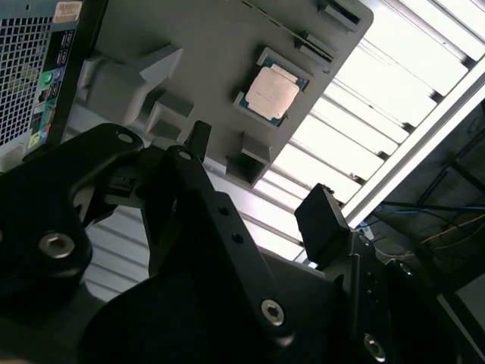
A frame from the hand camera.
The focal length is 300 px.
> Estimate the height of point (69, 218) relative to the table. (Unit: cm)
Its height is 26.1 cm.
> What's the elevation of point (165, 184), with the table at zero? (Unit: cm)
It's 22.8 cm up.
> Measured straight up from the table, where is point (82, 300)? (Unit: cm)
It's 27.4 cm up.
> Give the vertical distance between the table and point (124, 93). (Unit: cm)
It's 13.8 cm up.
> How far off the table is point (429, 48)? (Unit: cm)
Its height is 0.0 cm.
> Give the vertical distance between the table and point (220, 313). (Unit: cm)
Its height is 27.2 cm.
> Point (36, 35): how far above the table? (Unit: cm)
It's 6.6 cm up.
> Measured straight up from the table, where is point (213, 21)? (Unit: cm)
Its height is 0.0 cm.
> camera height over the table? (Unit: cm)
The camera is at 31.2 cm.
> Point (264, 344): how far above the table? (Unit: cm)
Its height is 28.0 cm.
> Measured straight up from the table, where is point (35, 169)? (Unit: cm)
It's 24.9 cm up.
